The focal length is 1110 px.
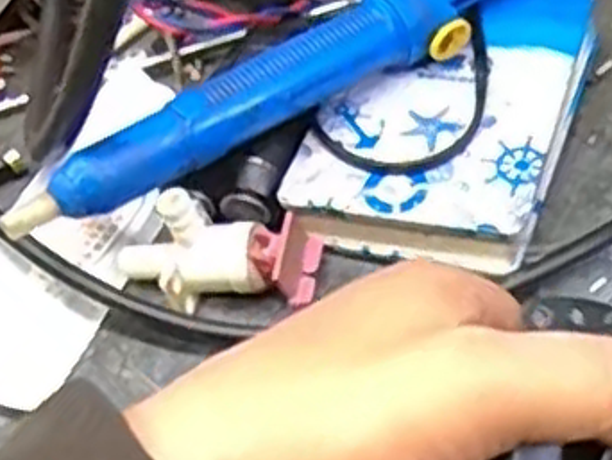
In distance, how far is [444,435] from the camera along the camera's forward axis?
9.97 inches

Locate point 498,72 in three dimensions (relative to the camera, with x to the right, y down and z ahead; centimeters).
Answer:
(7.9, -6.4, 45.3)

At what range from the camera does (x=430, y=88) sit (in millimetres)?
453

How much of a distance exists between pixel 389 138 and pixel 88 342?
0.14m

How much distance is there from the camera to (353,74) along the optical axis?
44.4cm

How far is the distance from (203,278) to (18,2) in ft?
0.68

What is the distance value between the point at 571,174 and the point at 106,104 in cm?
20.9

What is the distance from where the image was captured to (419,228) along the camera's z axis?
16.09 inches

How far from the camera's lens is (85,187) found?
401 millimetres

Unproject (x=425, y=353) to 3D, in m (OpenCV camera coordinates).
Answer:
(0.028, 0.029, 0.261)

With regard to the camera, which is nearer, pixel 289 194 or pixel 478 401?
pixel 478 401

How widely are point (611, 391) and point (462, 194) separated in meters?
0.16

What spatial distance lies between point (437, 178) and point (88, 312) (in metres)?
0.14

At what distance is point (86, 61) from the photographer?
37.3 cm

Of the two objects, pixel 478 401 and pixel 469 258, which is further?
pixel 469 258

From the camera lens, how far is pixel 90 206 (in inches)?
15.99

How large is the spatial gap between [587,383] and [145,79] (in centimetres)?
31.4

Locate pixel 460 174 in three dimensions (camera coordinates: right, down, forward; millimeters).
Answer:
(59, -21, 418)

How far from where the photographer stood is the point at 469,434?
255 millimetres

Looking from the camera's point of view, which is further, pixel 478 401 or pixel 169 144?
pixel 169 144

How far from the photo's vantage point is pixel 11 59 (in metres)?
0.54
